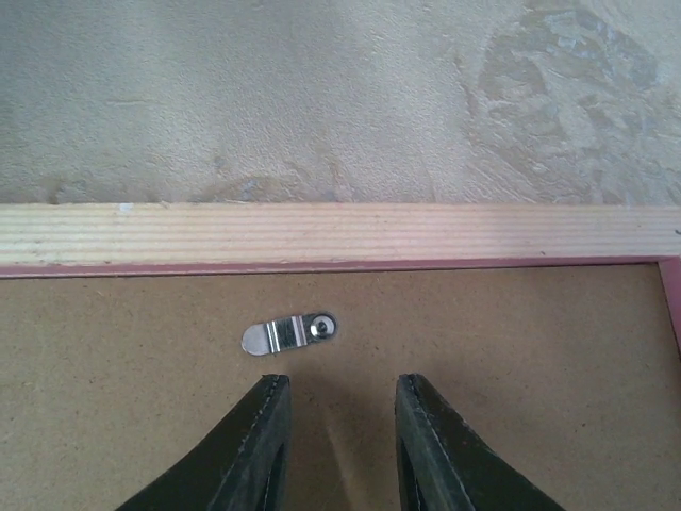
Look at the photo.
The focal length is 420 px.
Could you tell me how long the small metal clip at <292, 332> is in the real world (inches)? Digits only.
1.0
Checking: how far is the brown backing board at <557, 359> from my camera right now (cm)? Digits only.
11.9
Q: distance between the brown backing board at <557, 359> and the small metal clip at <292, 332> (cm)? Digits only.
7.6
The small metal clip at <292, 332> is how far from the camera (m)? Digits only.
0.106
